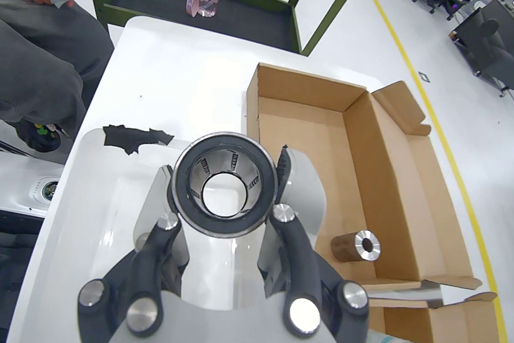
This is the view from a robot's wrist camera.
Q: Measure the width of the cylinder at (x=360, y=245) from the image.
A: roughly 3.8 cm
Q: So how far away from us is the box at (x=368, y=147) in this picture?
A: Looks like 36.6 cm.
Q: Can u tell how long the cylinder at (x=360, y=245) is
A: Probably 6.3 cm.
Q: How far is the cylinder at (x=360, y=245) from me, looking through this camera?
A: Approximately 27.3 cm.
